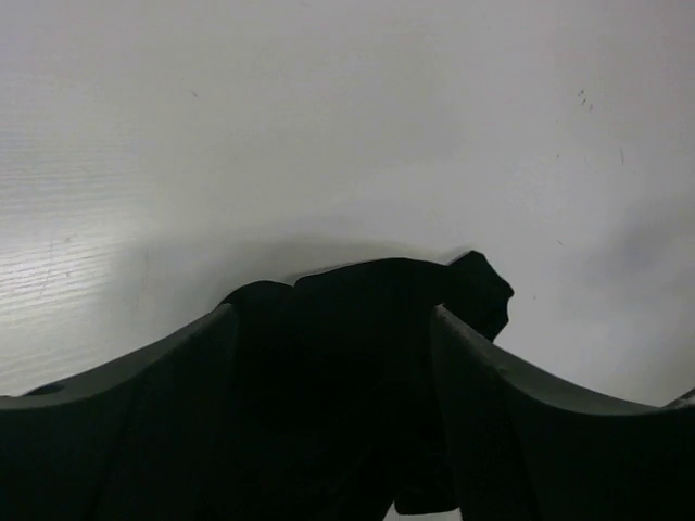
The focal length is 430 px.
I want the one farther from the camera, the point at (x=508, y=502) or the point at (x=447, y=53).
the point at (x=447, y=53)

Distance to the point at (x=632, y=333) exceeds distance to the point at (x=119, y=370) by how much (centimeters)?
43.5 centimeters

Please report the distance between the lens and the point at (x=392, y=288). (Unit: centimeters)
36.3 centimeters

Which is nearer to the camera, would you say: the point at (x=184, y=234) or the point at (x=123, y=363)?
the point at (x=123, y=363)

